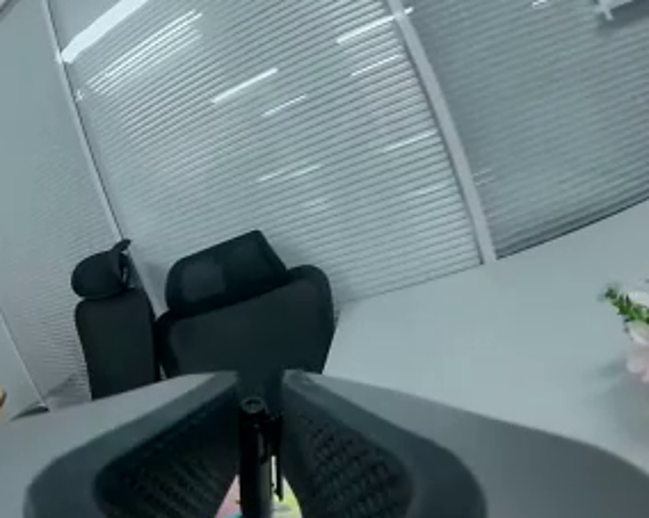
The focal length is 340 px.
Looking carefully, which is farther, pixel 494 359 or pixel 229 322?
pixel 229 322

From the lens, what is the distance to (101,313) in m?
0.971

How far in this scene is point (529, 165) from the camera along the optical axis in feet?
2.736

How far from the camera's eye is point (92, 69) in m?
0.913

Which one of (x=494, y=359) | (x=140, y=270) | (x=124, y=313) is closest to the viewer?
(x=494, y=359)

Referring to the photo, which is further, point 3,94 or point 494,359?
point 3,94

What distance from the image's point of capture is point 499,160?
0.843 m

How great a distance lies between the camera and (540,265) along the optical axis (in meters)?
0.764

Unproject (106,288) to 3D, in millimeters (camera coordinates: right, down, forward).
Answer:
(-674, 111, 951)

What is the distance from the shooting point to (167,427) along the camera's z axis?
7.4cm

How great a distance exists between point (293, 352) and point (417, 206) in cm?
49.0

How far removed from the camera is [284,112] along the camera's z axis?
0.878 metres

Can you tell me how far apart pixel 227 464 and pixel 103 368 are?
113.2 centimetres

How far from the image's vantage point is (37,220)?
3.764 ft

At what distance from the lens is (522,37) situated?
73.9cm

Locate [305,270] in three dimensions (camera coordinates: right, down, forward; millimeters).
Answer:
(-50, 31, 922)

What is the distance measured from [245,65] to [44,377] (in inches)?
72.09

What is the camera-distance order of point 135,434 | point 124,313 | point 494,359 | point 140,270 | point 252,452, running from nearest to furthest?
1. point 135,434
2. point 252,452
3. point 494,359
4. point 124,313
5. point 140,270

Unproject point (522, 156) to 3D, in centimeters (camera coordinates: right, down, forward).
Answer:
(51.5, -24.8, 83.0)

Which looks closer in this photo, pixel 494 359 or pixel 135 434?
pixel 135 434

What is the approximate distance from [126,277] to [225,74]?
0.680 metres

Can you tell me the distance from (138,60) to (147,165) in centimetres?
35.2

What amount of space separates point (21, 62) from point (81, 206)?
0.711m
